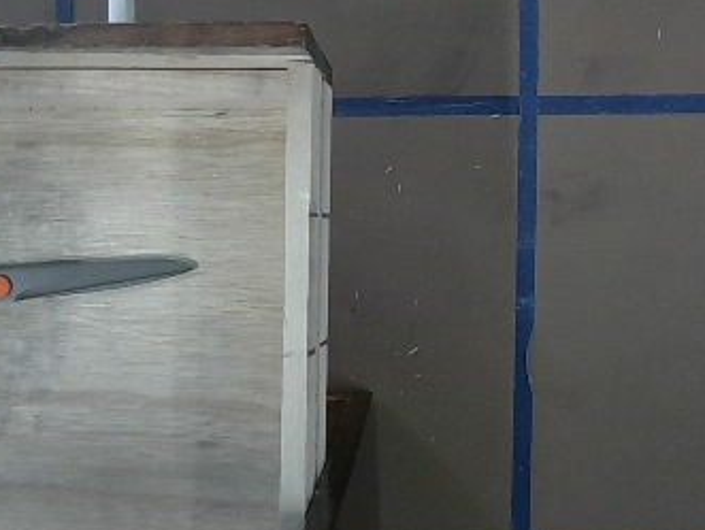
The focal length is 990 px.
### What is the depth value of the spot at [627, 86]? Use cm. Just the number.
50.5

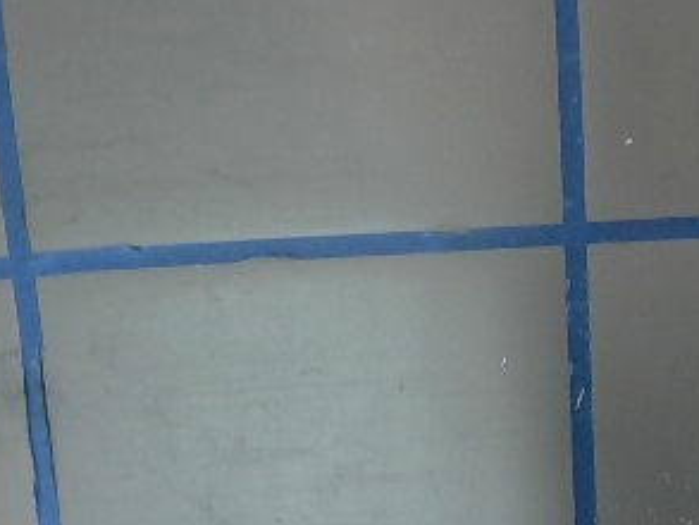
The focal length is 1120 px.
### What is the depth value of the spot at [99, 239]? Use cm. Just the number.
49.8

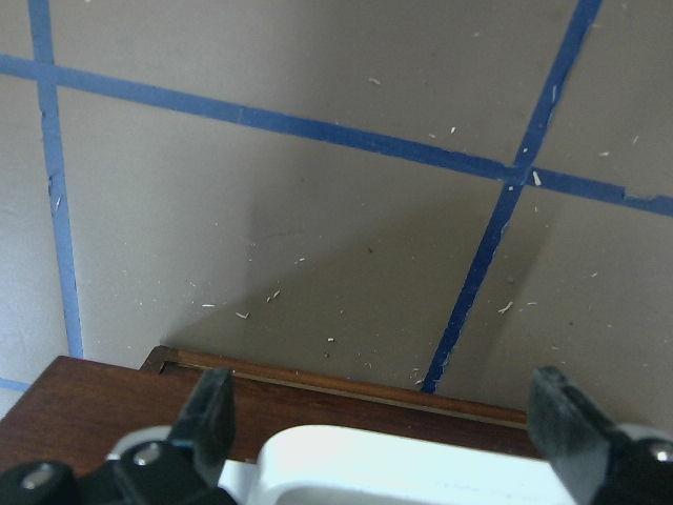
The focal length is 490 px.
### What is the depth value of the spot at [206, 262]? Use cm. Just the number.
29.2

